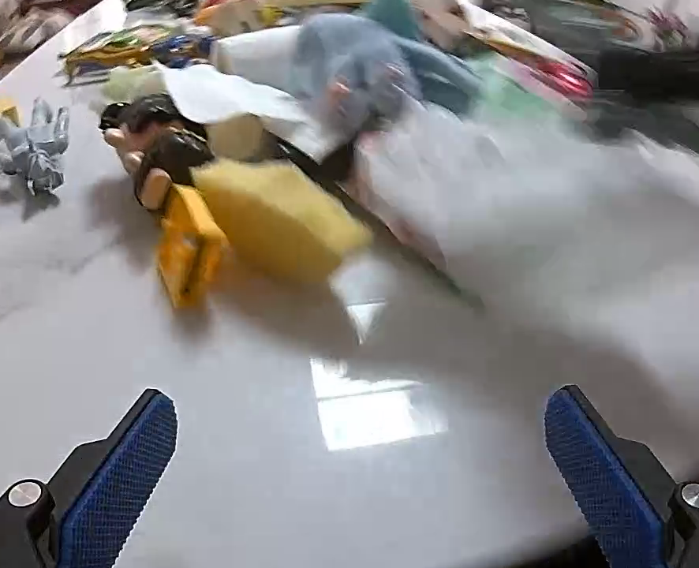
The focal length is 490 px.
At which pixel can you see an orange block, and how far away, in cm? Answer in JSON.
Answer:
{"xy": [186, 249], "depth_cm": 18.9}

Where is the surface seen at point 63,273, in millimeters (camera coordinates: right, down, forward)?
(-136, -4, 202)

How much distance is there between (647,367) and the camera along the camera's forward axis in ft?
0.60

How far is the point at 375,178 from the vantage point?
22.2 centimetres

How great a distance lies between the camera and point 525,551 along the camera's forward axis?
0.13 meters

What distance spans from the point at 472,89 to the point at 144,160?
0.18m

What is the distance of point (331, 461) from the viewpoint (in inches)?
5.83

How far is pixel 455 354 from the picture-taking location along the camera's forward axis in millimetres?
185

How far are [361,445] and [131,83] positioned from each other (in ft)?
1.13

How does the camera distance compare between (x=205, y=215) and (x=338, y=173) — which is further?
(x=338, y=173)

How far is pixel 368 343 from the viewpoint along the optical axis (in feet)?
0.61

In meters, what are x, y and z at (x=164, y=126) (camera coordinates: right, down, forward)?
(-0.100, -0.084, 0.238)

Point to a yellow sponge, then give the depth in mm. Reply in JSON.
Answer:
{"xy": [273, 218], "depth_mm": 191}

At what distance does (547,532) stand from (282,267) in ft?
0.47

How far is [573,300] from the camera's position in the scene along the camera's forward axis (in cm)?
21.1

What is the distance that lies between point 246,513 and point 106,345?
0.09 metres

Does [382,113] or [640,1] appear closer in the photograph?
[382,113]

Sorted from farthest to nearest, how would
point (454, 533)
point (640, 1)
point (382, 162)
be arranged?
1. point (640, 1)
2. point (382, 162)
3. point (454, 533)

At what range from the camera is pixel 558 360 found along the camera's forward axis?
184mm
